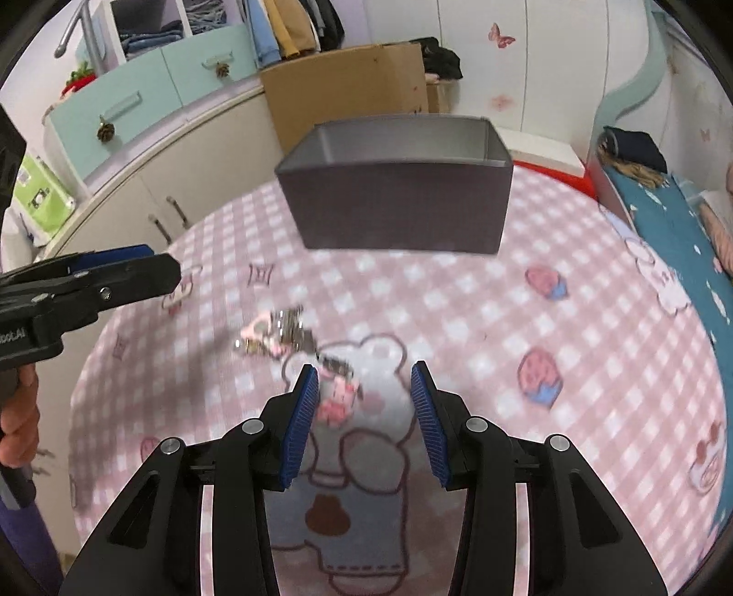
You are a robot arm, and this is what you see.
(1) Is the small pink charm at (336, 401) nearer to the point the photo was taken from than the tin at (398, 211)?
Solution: Yes.
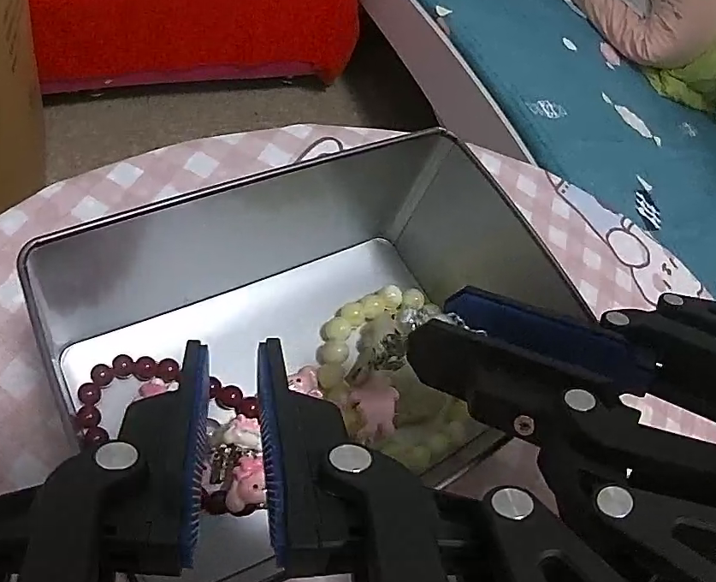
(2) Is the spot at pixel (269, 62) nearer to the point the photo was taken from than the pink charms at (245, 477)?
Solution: No.
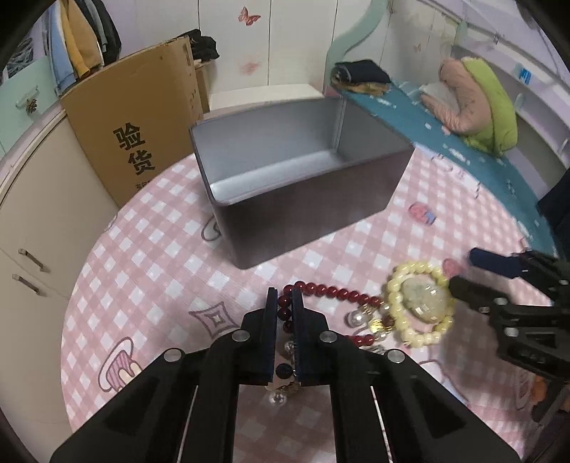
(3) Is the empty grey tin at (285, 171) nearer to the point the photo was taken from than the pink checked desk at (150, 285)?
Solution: No.
